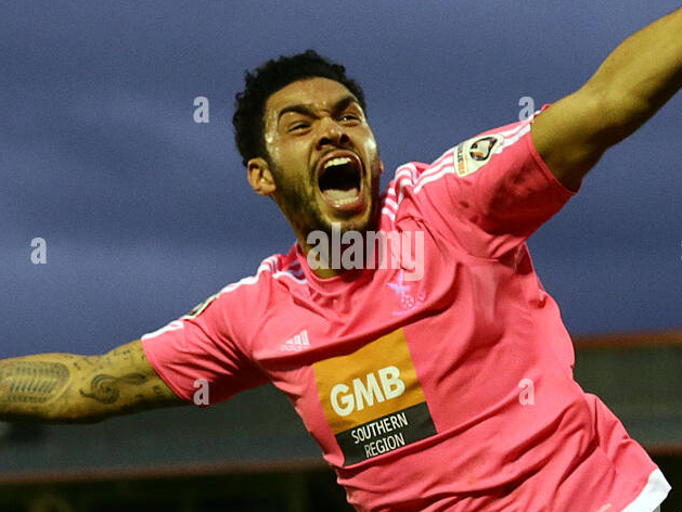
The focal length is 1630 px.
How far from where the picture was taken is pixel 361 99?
17.1 feet

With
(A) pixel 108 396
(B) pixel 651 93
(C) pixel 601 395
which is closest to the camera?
(B) pixel 651 93

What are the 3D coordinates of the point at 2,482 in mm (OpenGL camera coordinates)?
(-6315, -4221, -30490)

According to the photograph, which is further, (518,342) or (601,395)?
(601,395)

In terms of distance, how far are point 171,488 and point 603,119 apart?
89.6ft

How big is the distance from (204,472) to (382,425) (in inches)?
967

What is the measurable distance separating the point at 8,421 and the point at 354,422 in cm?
138

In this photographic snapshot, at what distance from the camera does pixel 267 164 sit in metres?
5.12

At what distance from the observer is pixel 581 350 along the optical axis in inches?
1057

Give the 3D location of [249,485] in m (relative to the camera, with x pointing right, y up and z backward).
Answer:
(-1.69, -4.24, -30.15)

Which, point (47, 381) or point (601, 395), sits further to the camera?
point (601, 395)

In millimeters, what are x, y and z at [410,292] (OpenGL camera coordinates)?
(194, -102, -4575)

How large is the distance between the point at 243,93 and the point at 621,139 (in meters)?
1.59

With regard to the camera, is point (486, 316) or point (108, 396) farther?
point (108, 396)

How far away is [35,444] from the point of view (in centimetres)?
3083

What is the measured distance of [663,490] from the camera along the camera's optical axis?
4.71m

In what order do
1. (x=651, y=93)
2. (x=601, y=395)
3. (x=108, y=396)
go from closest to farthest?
(x=651, y=93)
(x=108, y=396)
(x=601, y=395)

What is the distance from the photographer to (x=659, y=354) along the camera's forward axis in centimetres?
2639

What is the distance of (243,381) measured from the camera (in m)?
5.27

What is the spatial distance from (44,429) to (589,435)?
90.3ft

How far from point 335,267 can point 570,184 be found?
808 mm

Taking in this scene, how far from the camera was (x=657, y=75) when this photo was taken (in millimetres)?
4050

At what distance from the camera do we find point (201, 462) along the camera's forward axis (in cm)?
2924
